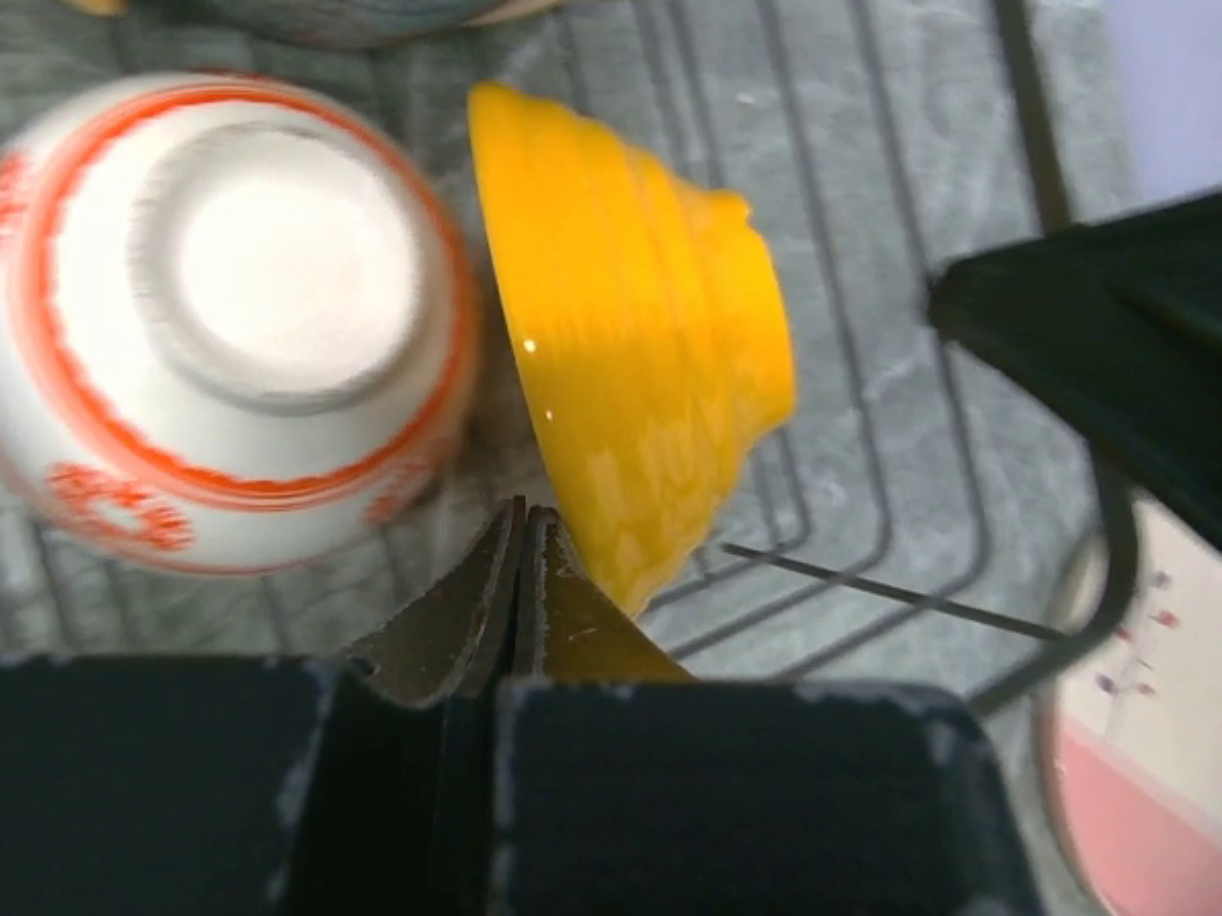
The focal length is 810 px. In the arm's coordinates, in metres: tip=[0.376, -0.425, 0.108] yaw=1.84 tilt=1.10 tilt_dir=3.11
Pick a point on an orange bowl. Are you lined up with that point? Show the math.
Orange bowl: pixel (637, 383)
Where the gripper would land if it went straight down: (387, 527)
Gap right in the image ≈ 0.012 m
Gap up in the image ≈ 0.025 m
Image right, in the arm's axes = (cos(yaw), sin(yaw)) = (cos(1.84), sin(1.84)) = (-0.266, 0.964)
Image up, in the arm's axes = (-sin(yaw), cos(yaw)) = (-0.964, -0.266)
Move = gap right × image right + gap up × image up = 0.012 × (-0.266, 0.964) + 0.025 × (-0.964, -0.266) = (-0.027, 0.005) m
Target = tip + move = (0.376, -0.425) + (-0.027, 0.005) = (0.349, -0.420) m
Length of the move = √((-0.027)² + 0.005²) = 0.027 m
Lined up (within 0.02 m)? 0.027 ≥ 0.02, so no
